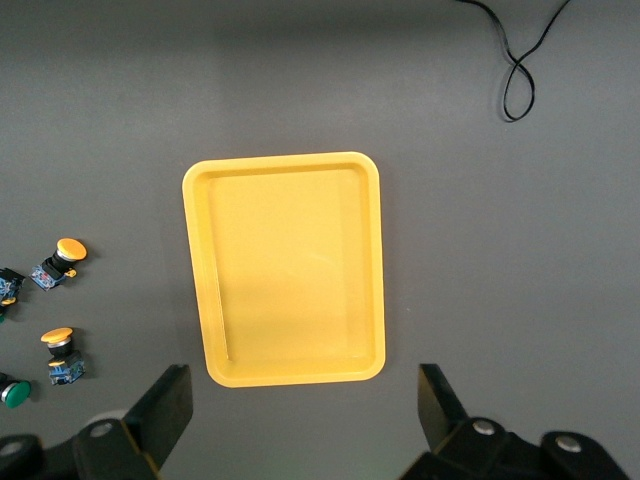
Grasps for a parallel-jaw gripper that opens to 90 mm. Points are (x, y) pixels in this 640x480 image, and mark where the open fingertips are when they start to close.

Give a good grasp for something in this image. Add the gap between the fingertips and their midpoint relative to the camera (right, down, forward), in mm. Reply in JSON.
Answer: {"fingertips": [[50, 249], [81, 278]], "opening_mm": 60, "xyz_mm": [-379, 34, 565]}

